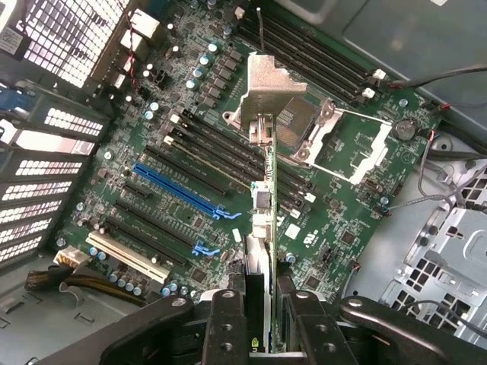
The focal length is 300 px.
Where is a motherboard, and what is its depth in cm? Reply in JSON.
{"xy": [163, 205], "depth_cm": 30.0}
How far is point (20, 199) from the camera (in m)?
0.224
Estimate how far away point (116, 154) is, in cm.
29.7
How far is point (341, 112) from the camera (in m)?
0.286
